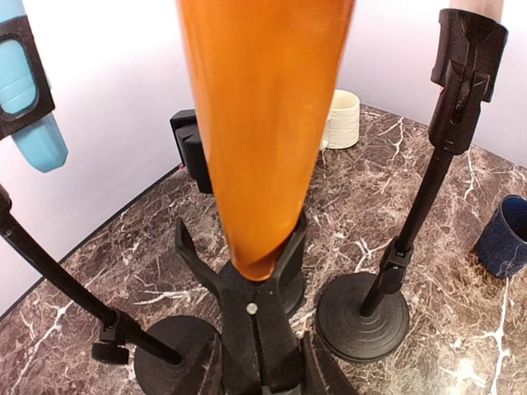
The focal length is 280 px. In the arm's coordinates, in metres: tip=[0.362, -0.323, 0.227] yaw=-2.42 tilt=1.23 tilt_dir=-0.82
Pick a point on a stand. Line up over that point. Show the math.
Stand: at (363, 314)
Where the gripper would land: (263, 348)
Error right in the picture ≈ 0.093 m
Error up in the picture ≈ 0.081 m
Picture right, in the arm's axes = (cos(yaw), sin(yaw)) = (cos(-2.42), sin(-2.42)) = (-0.751, -0.661)
Picture up, in the arm's axes = (-sin(yaw), cos(yaw)) = (0.661, -0.751)
Move = error right * picture right + error up * picture up = 0.093 * (-0.751, -0.661) + 0.081 * (0.661, -0.751) = (-0.016, -0.122) m
Goal = tip + move = (0.362, -0.323) + (-0.016, -0.122) = (0.346, -0.445) m
Distance to move = sqrt((-0.016)^2 + (-0.122)^2) = 0.123 m
Already lined up (within 0.02 m)? 0.123 >= 0.02, so no
